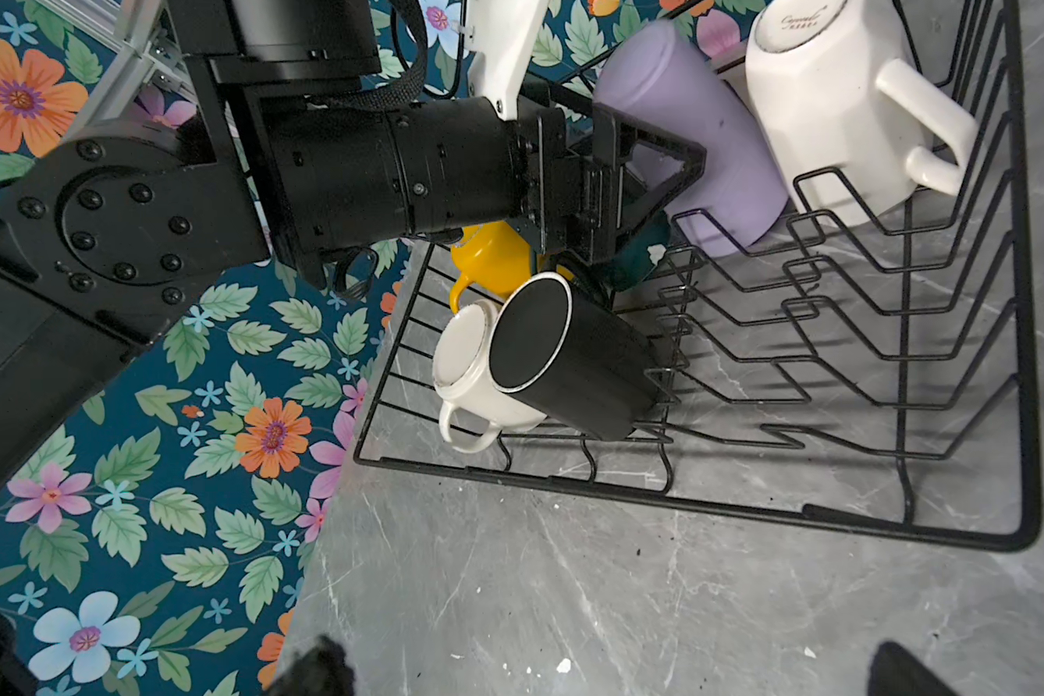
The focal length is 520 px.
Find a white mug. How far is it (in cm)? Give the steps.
Pixel: (845, 104)
Edges: (770, 3), (909, 195)
Span in the image = sqrt((909 - 770)^2 + (195 - 3)^2) = 237 px
Real span: about 12.6 cm
Distance from the camera = focal length * real span / span in the image = 520 * 12.6 / 237 = 27.6 cm
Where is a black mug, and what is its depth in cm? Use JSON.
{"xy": [569, 360], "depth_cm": 31.7}
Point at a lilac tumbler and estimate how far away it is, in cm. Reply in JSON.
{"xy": [658, 81], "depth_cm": 28.9}
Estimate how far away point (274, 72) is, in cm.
20.1
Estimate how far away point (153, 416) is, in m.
0.655
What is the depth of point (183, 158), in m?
0.195
